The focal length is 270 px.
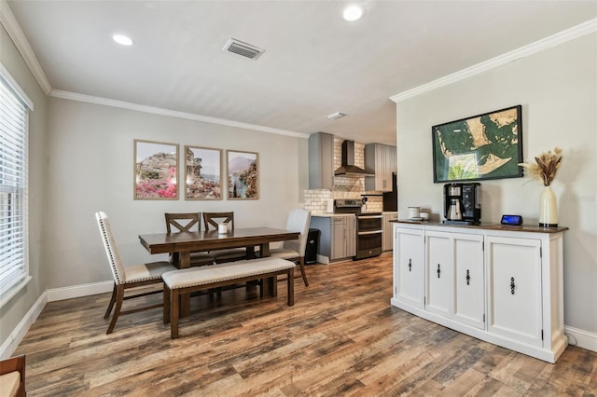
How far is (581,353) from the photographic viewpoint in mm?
2086

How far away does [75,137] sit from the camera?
137 inches

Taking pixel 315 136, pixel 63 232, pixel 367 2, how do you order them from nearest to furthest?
pixel 367 2 → pixel 63 232 → pixel 315 136

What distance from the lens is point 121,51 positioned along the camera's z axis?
8.11 ft

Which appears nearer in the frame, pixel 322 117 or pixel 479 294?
pixel 479 294

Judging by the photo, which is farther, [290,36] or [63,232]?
[63,232]

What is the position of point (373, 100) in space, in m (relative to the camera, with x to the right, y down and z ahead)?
(1.01, -1.32, 3.65)

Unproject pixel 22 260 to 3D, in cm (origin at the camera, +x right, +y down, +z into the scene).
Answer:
(-256, 58, 252)

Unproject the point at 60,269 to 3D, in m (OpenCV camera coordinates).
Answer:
(-2.95, 0.88, 3.36)

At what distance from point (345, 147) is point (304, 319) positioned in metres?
4.20

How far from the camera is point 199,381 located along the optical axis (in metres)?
1.79

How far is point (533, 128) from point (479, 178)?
0.60 m

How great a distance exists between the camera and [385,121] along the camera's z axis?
4629mm

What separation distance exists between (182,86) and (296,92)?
1.37 metres

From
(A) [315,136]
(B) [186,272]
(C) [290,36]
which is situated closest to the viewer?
(C) [290,36]

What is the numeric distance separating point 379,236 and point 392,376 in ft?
13.5

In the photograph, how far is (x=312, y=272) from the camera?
4566 millimetres

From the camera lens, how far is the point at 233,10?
6.37ft

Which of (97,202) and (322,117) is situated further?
(322,117)

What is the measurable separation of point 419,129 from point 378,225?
9.36 ft

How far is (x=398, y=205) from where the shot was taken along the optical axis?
355 centimetres

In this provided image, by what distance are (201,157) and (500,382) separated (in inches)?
169

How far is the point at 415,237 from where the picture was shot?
9.45ft
